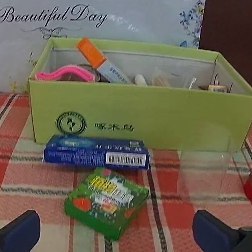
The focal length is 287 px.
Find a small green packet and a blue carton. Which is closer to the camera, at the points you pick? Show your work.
Small green packet: at (107, 201), depth ≈ 25.6 cm
Blue carton: at (96, 152), depth ≈ 28.8 cm
Depths: 25.6 < 28.8
Closer: small green packet
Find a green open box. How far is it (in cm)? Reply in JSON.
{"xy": [139, 119], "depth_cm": 32.7}
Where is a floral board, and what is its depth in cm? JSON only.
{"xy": [59, 15], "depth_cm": 39.6}
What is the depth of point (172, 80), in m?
0.461
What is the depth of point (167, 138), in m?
0.347
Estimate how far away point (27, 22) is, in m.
0.398
